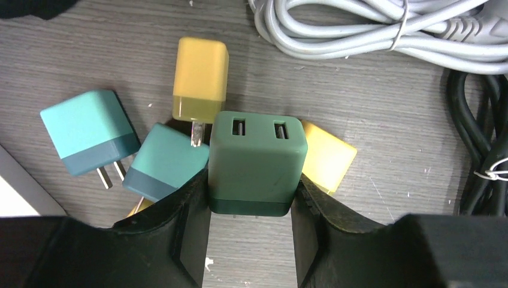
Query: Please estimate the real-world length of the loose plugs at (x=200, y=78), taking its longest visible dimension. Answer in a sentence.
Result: The overall length of the loose plugs at (x=200, y=78) works out to 6.1 cm.
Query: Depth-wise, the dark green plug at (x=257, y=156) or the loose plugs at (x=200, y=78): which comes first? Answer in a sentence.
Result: Looking at the dark green plug at (x=257, y=156) and the loose plugs at (x=200, y=78), what sits nearer the lens is the dark green plug.
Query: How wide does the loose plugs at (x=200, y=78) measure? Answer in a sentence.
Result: The loose plugs at (x=200, y=78) is roughly 2.8 cm across.
